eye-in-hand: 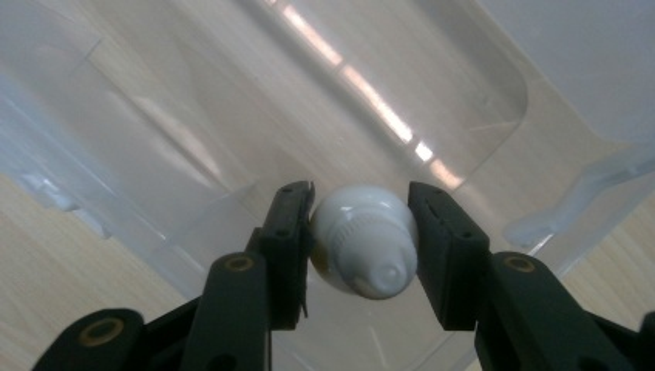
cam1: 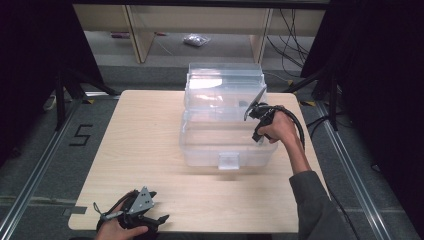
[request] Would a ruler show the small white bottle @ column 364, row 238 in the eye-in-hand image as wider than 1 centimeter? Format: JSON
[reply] {"result": true}
